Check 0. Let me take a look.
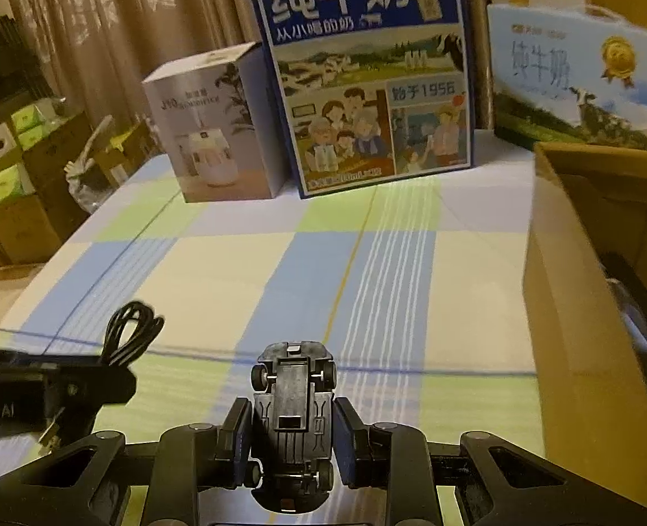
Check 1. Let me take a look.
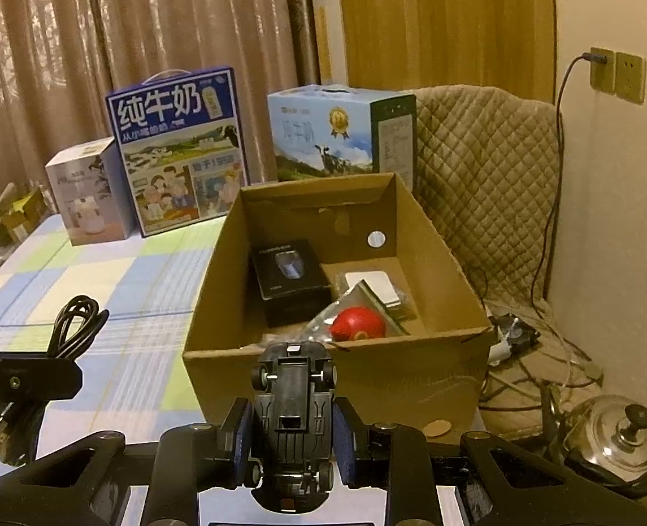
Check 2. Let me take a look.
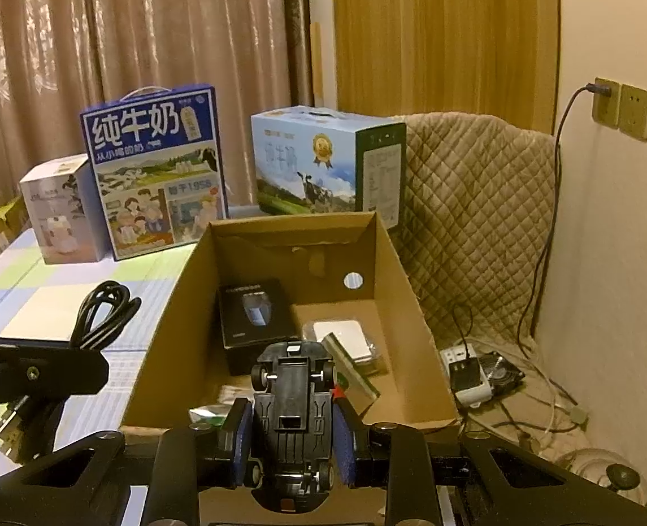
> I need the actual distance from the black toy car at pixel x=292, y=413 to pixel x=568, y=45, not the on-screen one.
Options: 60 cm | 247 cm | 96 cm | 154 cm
96 cm
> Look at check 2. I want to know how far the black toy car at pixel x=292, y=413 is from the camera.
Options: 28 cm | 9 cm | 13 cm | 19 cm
13 cm
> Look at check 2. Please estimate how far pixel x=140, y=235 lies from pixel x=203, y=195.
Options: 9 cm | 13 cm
13 cm
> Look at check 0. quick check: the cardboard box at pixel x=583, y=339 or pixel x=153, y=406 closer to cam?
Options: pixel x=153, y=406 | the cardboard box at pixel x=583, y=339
the cardboard box at pixel x=583, y=339
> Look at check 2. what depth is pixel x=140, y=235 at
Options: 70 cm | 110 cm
70 cm
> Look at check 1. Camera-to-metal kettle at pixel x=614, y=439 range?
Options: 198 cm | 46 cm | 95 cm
46 cm
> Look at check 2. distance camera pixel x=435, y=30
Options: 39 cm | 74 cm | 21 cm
74 cm
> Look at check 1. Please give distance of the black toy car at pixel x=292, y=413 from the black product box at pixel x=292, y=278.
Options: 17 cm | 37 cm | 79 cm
37 cm
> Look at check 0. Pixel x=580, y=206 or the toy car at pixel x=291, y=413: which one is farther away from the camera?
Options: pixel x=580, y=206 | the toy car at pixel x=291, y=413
pixel x=580, y=206
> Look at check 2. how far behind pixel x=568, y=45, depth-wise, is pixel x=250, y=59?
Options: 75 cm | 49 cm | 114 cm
75 cm
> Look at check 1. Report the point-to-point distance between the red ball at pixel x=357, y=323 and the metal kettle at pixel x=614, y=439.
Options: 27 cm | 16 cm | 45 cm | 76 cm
45 cm
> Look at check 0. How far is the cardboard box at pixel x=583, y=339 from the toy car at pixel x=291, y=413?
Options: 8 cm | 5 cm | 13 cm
13 cm
